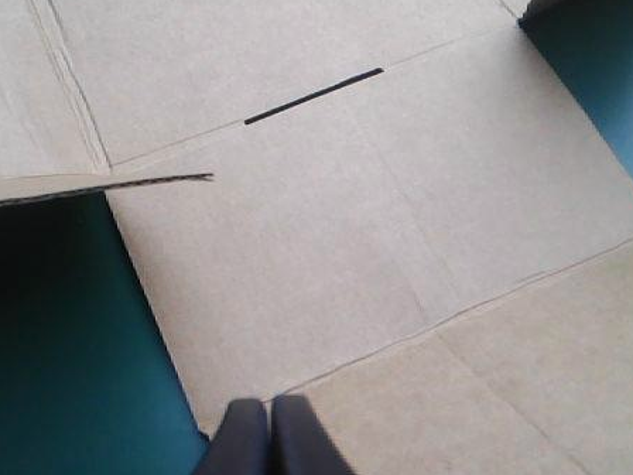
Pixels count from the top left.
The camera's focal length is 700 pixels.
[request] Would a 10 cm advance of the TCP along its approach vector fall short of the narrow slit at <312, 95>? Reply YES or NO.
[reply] YES
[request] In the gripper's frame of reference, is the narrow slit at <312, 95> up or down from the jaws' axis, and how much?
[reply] It's 3.8 cm up.
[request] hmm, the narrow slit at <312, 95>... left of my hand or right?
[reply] I'm going with right.
